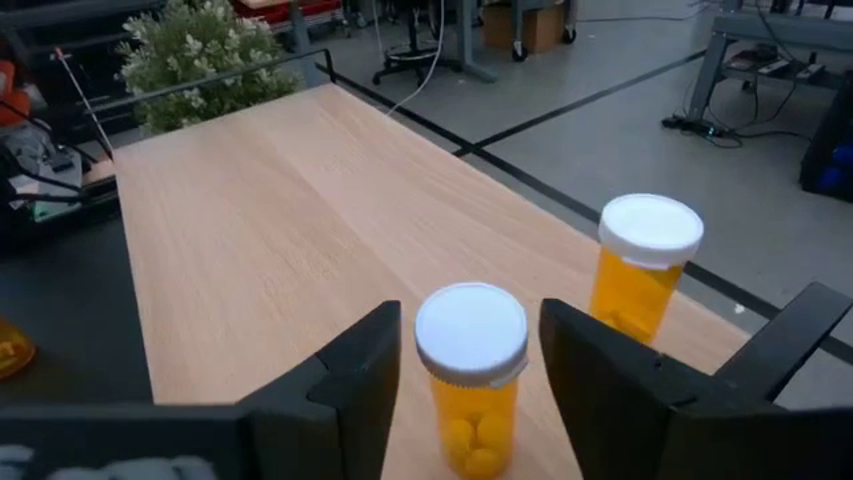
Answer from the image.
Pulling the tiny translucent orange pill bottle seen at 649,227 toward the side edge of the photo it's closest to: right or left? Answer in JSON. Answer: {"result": "right"}
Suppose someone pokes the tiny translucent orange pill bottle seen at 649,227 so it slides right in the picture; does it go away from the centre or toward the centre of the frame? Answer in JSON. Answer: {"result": "away from the centre"}
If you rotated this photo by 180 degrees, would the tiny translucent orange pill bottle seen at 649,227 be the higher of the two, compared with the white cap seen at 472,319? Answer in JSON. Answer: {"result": "no"}
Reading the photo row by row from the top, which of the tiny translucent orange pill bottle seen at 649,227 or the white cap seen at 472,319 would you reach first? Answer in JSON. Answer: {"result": "the tiny translucent orange pill bottle"}
